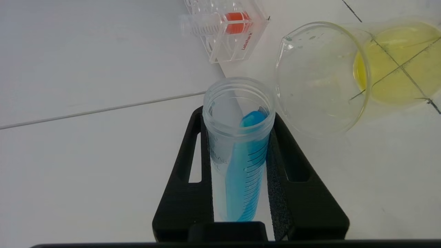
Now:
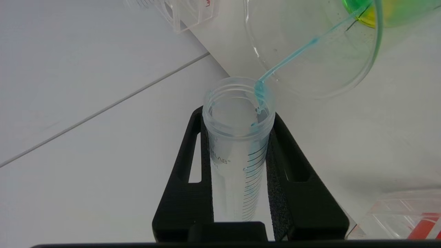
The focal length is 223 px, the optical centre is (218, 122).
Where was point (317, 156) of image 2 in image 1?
hidden
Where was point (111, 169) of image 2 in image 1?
[114, 160]
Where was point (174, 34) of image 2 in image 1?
[205, 64]
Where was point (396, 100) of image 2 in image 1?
[380, 166]
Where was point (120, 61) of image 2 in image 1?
[153, 71]
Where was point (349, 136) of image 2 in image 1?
[336, 192]
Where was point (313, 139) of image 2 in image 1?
hidden
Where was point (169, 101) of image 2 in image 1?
[184, 117]
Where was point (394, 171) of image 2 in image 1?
[370, 234]
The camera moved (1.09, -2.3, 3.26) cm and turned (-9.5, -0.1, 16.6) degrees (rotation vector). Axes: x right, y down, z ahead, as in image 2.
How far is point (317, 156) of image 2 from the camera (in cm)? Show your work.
Same point in image 1: hidden, so can't triangulate
Estimated depth: about 36.3 cm
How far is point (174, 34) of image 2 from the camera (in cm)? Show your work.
Same point in image 1: (205, 64)
Lens distortion: small
Without the rotation = (205, 64) rotated by (9.5, 0.1, -16.6) degrees = (182, 30)
Disparity in x = 182 - 174 = 8 px, too small to triangulate
Estimated depth: about 43.3 cm
